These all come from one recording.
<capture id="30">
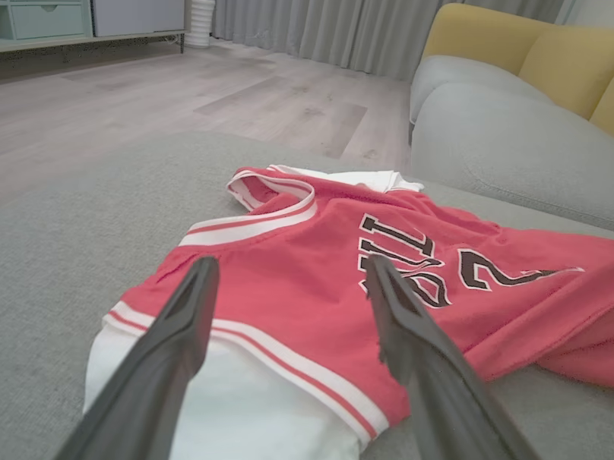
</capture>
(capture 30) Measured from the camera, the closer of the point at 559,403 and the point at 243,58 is the point at 559,403.
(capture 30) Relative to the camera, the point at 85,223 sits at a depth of 0.28 m.
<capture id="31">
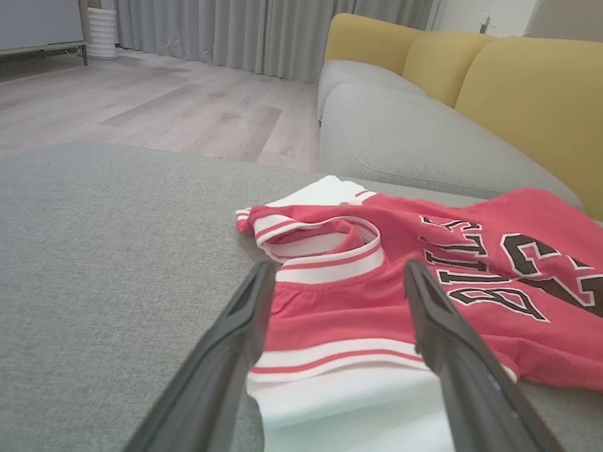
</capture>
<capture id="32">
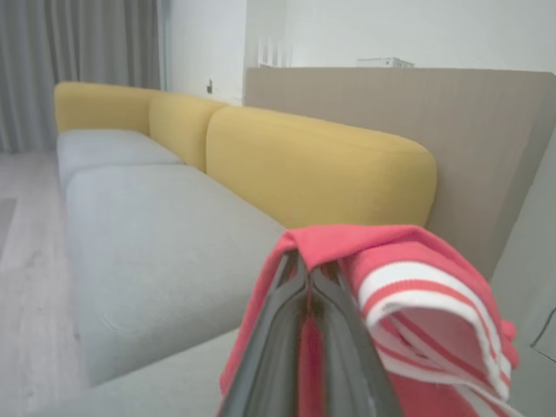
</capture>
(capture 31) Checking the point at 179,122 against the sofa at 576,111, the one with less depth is the sofa at 576,111.
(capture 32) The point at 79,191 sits 1.11 m from the camera.
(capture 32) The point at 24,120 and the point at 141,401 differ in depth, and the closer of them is the point at 141,401.
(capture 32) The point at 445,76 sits 0.81 m from the camera.
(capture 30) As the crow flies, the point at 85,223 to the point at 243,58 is 3.12 m.
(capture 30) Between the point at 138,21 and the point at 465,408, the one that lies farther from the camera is the point at 138,21.
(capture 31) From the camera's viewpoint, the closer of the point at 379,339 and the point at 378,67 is the point at 379,339.
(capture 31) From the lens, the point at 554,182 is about 0.68 m away.
